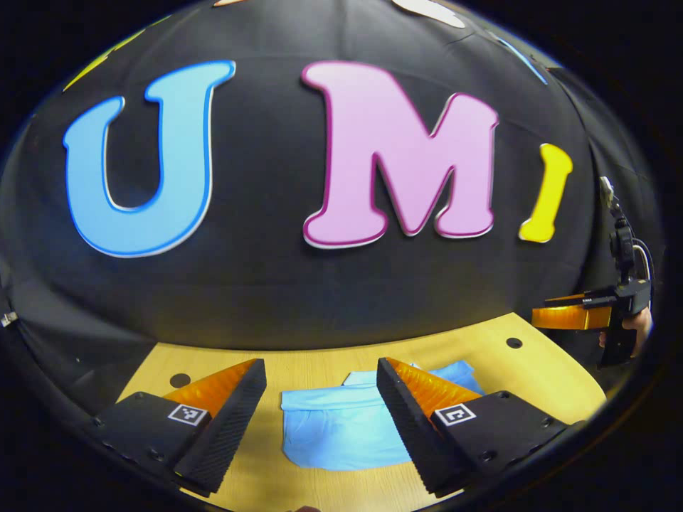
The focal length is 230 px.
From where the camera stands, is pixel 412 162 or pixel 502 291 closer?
pixel 412 162

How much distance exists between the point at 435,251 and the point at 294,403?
40.4cm

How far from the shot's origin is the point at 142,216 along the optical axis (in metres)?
0.224

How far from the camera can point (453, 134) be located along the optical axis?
0.276 meters

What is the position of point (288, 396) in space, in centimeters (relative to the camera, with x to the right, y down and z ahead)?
(-9.7, 30.4, 35.3)

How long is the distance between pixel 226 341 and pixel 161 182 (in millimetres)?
391

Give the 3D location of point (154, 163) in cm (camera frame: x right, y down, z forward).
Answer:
(-23.7, -13.8, 19.8)

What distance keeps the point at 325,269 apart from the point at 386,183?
16.8 cm

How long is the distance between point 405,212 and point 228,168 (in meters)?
0.250

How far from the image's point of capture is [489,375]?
0.375 meters

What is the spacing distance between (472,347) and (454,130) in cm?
55.8

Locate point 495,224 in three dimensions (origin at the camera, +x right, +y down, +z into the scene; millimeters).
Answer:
(306, -73, 377)

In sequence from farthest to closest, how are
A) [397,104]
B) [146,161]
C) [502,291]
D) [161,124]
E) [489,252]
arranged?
[502,291] > [489,252] > [397,104] > [146,161] > [161,124]

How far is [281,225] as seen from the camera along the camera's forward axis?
29.4 centimetres

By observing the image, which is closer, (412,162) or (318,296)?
(412,162)

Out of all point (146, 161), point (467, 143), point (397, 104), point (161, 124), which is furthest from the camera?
point (467, 143)

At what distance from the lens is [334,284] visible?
1.206 ft

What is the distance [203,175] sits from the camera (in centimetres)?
23.1

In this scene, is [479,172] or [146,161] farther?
[479,172]

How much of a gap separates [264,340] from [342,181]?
1.275 feet

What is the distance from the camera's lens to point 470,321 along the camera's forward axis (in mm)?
553

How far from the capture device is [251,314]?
377mm

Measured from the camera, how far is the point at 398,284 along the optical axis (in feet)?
1.303
